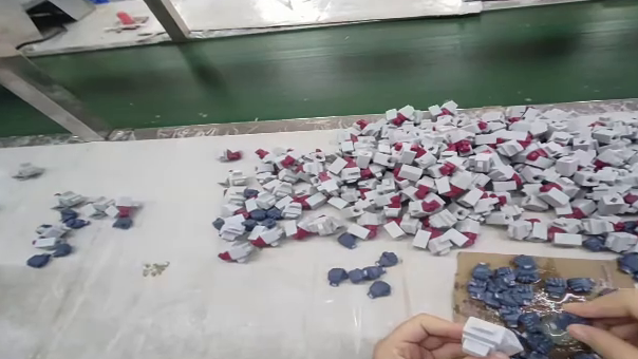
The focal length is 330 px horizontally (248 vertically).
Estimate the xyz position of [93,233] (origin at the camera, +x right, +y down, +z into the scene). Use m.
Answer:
(-0.293, 0.099, 0.469)

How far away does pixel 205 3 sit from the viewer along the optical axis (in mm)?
1016

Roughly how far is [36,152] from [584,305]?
0.800 metres

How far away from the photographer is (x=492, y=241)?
0.334m

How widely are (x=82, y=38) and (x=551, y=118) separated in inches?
46.27

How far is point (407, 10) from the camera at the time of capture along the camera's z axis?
76.3cm

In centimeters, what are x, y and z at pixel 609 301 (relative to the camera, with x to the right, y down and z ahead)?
(16.6, 9.2, 16.6)

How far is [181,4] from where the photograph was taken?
3.412ft

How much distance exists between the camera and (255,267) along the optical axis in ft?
1.233

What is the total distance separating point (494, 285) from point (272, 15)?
0.914m

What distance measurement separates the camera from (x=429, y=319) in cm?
21.5

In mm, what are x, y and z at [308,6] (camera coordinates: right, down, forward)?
(-18, -563, 888)

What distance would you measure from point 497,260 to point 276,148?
1.111 feet

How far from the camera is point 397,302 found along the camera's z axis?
309 mm

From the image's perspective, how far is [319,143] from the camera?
1.589 ft

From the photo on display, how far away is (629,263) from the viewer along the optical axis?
0.279m
